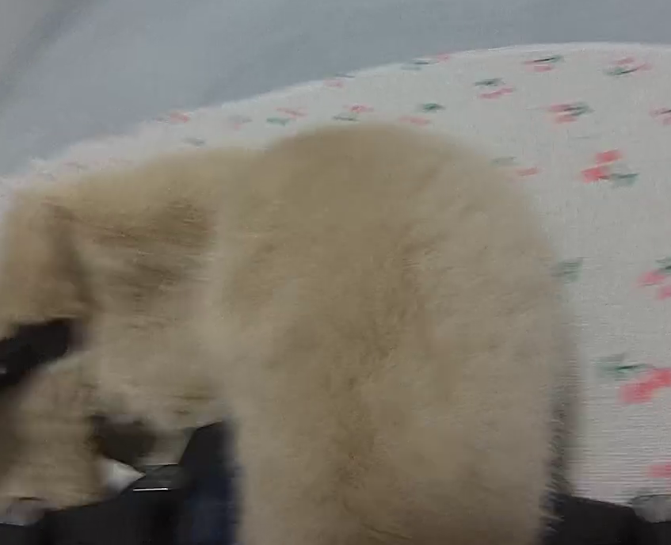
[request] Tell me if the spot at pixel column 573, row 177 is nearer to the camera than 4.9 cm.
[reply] no
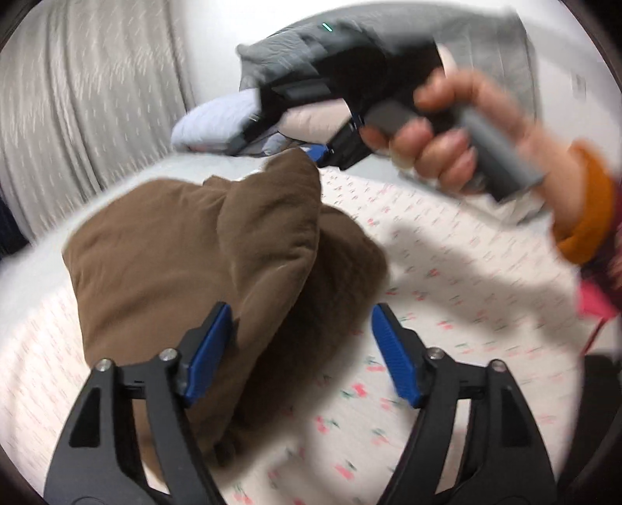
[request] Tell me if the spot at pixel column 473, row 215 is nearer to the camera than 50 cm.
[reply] yes
